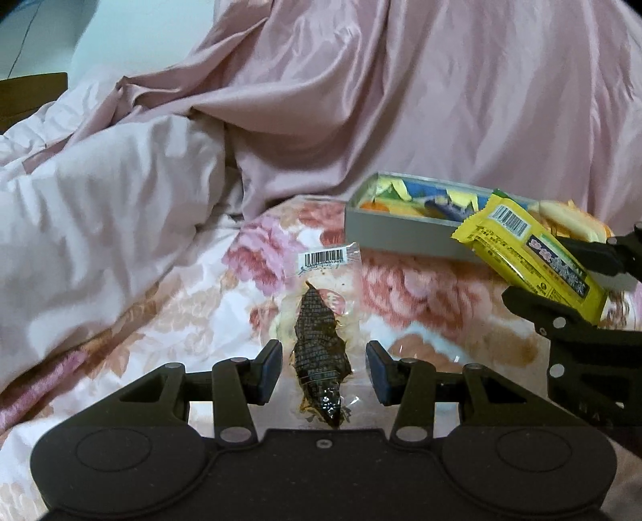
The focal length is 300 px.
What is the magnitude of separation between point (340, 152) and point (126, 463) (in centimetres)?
50.7

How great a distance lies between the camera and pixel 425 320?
274 mm

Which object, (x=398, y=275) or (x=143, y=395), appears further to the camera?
(x=398, y=275)

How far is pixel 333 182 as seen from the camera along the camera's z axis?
489 mm

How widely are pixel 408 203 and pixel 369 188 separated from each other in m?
0.062

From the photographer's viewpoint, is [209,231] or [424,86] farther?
[424,86]

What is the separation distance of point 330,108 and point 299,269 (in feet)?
1.033

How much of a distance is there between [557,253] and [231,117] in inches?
14.57

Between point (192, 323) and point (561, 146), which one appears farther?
point (561, 146)

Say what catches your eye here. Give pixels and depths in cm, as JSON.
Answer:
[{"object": "grey box", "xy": [397, 237], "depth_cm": 25.7}, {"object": "floral bedspread", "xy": [193, 321], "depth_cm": 27.2}, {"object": "dark snack", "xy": [321, 353], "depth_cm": 14.7}, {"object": "pink quilt", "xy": [441, 100], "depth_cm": 48.9}]

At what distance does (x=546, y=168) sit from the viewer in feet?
1.565

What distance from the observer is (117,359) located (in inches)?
7.91

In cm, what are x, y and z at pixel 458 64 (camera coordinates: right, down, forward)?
(27.1, -42.8, 44.9)

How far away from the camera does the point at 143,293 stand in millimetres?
251

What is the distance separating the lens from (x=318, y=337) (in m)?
0.155

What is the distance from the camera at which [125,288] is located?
0.227 metres

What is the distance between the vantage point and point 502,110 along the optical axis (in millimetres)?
433

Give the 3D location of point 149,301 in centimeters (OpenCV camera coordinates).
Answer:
(-17.6, 2.6, 26.5)
